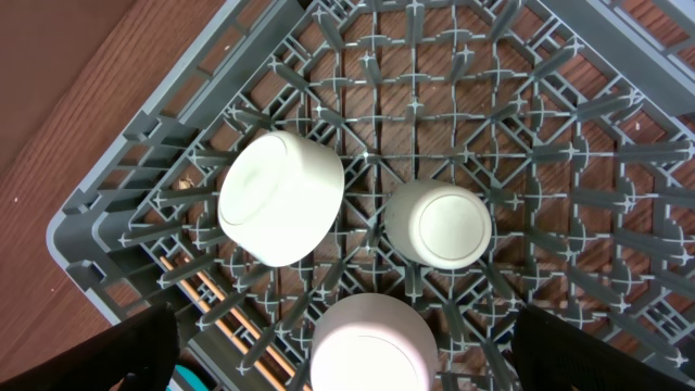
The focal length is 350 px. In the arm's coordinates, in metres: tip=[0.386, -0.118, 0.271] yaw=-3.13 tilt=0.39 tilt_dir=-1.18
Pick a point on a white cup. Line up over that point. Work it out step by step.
White cup: at (440, 227)
Going straight down, the gripper lands at: (383, 214)
Error right in the image ≈ 0.042 m
Error up in the image ≈ 0.002 m
Image right, in the arm's axes = (cos(yaw), sin(yaw)) = (cos(-3.13), sin(-3.13)) = (-1.000, -0.012)
Image up, in the arm's axes = (-sin(yaw), cos(yaw)) = (0.012, -1.000)
Move = error right × image right + error up × image up = 0.042 × (-1.000, -0.012) + 0.002 × (0.012, -1.000) = (-0.042, -0.003) m
Target = tip + move = (0.386, -0.118) + (-0.042, -0.003) = (0.344, -0.121) m
Length of the move = √((-0.042)² + (-0.003)²) = 0.042 m
Lined up before moving (within 0.02 m)? 0.042 ≥ 0.02, so no
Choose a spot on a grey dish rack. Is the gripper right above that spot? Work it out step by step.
Grey dish rack: at (99, 218)
Going straight down, the gripper lands at: (383, 214)
Error right in the image ≈ -0.289 m
Error up in the image ≈ -0.011 m
Image right, in the arm's axes = (cos(yaw), sin(yaw)) = (cos(-3.13), sin(-3.13)) = (-1.000, -0.012)
Image up, in the arm's axes = (-sin(yaw), cos(yaw)) = (0.012, -1.000)
Move = error right × image right + error up × image up = -0.289 × (-1.000, -0.012) + (-0.011) × (0.012, -1.000) = (0.289, 0.014) m
Target = tip + move = (0.386, -0.118) + (0.289, 0.014) = (0.675, -0.104) m
Length of the move = √(0.289² + 0.014²) = 0.289 m
Lined up (within 0.02 m)? 0.289 ≥ 0.02, so no
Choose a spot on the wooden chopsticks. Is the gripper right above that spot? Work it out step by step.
Wooden chopsticks: at (240, 318)
Going straight down, the gripper lands at: (383, 214)
Error right in the image ≈ -0.153 m
Error up in the image ≈ -0.120 m
Image right, in the arm's axes = (cos(yaw), sin(yaw)) = (cos(-3.13), sin(-3.13)) = (-1.000, -0.012)
Image up, in the arm's axes = (-sin(yaw), cos(yaw)) = (0.012, -1.000)
Move = error right × image right + error up × image up = -0.153 × (-1.000, -0.012) + (-0.120) × (0.012, -1.000) = (0.152, 0.122) m
Target = tip + move = (0.386, -0.118) + (0.152, 0.122) = (0.538, 0.004) m
Length of the move = √(0.152² + 0.122²) = 0.195 m
Lined up (within 0.02 m)? 0.195 ≥ 0.02, so no
